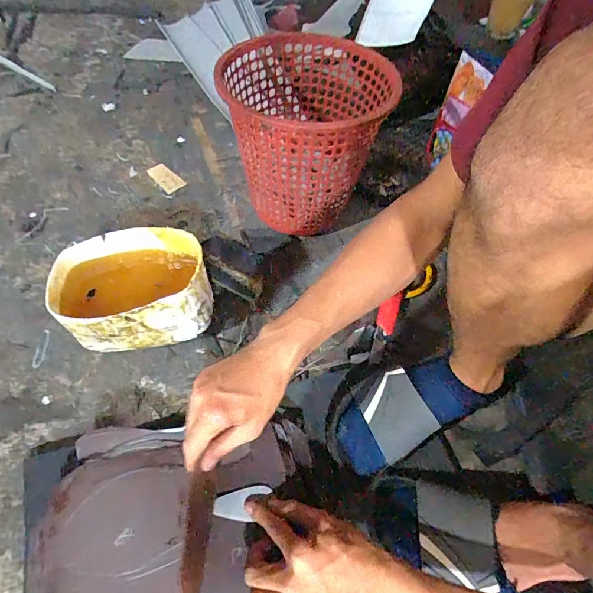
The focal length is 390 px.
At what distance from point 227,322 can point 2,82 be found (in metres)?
0.847

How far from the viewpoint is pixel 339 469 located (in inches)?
18.59

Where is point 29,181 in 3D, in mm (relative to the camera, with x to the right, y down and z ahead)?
(-508, -219, 743)

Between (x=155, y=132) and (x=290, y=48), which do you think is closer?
(x=290, y=48)

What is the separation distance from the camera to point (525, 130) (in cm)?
19.0

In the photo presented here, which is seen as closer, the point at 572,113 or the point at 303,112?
the point at 572,113

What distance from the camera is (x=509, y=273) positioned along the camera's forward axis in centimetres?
25.2

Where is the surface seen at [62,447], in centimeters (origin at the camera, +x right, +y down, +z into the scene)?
(-29.1, 18.8, 48.6)

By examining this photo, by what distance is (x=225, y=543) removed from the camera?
418mm

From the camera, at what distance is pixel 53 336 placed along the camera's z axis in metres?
0.584

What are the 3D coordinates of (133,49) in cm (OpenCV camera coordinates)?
(-42.6, -64.5, 102.0)

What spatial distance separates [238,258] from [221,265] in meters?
0.035

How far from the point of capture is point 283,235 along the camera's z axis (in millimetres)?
685

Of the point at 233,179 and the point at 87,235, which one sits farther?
the point at 233,179

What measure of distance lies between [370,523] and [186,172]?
68.2 centimetres

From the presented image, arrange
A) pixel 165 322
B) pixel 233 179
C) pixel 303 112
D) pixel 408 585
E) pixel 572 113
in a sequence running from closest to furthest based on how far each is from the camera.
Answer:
1. pixel 572 113
2. pixel 408 585
3. pixel 165 322
4. pixel 303 112
5. pixel 233 179

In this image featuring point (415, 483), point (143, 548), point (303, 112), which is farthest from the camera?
point (303, 112)

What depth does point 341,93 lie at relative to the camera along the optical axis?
657 mm

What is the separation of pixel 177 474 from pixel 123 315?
19.4 centimetres

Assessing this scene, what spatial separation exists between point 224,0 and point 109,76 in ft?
1.343

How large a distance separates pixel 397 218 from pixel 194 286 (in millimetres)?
262

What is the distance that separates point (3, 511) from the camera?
468 millimetres

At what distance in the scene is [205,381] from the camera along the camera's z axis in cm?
36.9
